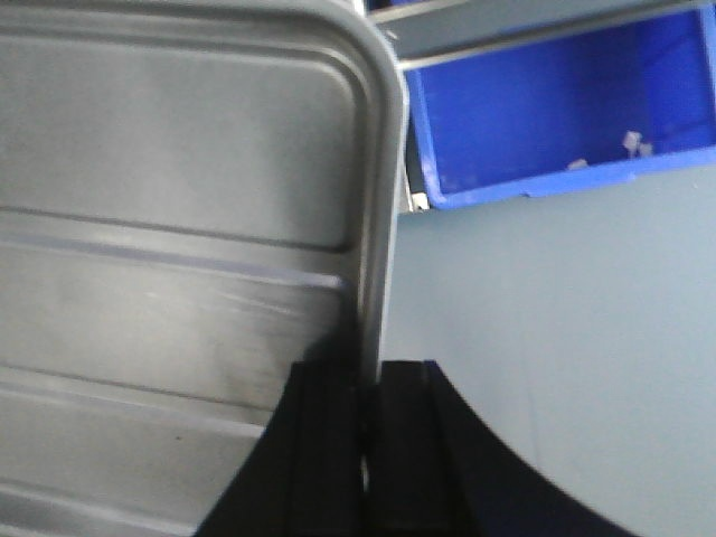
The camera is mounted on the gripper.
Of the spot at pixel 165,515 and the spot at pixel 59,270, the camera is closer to the spot at pixel 59,270.
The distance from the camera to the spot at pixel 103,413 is 5.4 in.
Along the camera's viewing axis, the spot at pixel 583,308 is 36.3 in out.
